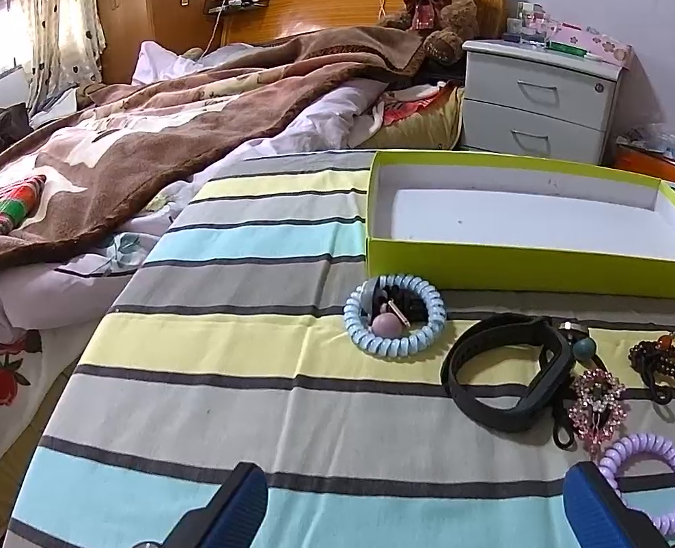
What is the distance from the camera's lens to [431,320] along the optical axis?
0.684 ft

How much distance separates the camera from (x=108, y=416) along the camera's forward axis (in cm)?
19.1

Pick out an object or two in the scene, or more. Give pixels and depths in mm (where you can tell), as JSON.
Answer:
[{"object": "beaded bracelet", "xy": [669, 361]}, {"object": "white nightstand", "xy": [540, 100], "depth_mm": 915}, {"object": "purple coil hair tie", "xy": [659, 480]}, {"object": "bed", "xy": [44, 209]}, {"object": "empty lime-green box", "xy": [557, 275], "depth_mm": 226}, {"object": "black wristband", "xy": [505, 370], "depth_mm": 191}]

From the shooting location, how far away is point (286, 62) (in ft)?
4.11

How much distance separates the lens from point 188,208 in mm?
379

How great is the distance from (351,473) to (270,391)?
0.06 metres

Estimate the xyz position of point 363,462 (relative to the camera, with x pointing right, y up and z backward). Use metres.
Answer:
(0.009, -0.076, -0.159)

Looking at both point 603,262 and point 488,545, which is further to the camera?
point 603,262

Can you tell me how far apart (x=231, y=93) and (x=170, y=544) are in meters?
1.25

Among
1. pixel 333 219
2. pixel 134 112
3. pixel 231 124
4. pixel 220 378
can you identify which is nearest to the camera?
pixel 220 378

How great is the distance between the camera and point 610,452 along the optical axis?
13.8cm

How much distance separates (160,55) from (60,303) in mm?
1749

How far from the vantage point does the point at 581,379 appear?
0.570 feet

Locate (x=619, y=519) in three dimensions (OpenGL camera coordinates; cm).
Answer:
(6.1, -5.3, -6.5)

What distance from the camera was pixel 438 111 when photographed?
40.87 inches

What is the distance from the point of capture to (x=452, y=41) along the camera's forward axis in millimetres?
998

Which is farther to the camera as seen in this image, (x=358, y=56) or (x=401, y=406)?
(x=358, y=56)

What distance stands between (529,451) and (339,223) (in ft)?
0.70
